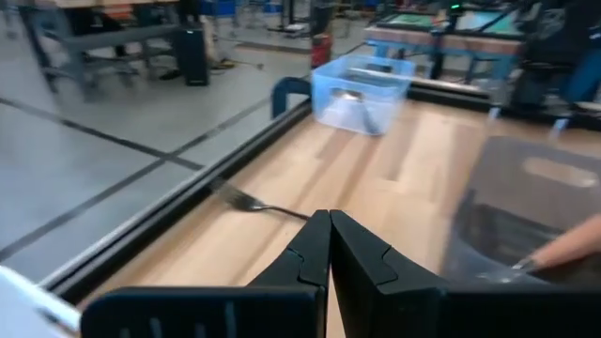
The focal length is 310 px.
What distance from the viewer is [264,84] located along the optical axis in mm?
3545

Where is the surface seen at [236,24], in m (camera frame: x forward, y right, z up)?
(5.549, -1.215, 2.689)

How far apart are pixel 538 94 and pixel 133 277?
2.240ft

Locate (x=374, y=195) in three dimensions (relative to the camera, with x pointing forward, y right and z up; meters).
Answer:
(0.353, 0.083, -0.028)

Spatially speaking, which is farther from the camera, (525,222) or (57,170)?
(57,170)

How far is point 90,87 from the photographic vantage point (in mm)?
3207

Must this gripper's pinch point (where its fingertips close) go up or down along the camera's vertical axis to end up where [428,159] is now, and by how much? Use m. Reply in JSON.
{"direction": "up", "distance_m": 0.037}

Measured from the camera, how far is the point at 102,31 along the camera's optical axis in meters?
3.081

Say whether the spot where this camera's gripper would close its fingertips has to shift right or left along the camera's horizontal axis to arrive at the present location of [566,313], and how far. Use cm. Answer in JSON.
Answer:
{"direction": "right", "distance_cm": 2.1}

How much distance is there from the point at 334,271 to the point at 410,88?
645mm

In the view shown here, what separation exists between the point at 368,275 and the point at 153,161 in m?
2.230

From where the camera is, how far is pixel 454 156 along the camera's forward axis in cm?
44.3

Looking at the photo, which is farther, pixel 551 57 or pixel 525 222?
pixel 551 57

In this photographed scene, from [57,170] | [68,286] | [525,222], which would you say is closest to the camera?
[68,286]

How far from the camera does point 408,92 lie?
64.4cm

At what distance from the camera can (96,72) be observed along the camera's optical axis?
11.674ft

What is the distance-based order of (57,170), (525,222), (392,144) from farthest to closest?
(57,170) > (392,144) > (525,222)

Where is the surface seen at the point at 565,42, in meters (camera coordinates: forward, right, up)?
(0.481, 0.421, 0.206)

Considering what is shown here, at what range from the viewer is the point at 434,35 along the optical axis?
4.825 ft

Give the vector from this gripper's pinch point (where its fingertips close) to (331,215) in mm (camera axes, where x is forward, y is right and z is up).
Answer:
(-11, -1, 5)

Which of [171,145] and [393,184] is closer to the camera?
[393,184]

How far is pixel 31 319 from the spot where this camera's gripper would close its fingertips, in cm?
17.5

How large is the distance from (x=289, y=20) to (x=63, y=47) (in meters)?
3.842

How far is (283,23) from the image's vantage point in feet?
18.436

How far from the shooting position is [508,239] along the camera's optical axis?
0.298 metres

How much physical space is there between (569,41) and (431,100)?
226mm

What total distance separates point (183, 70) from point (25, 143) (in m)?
1.662
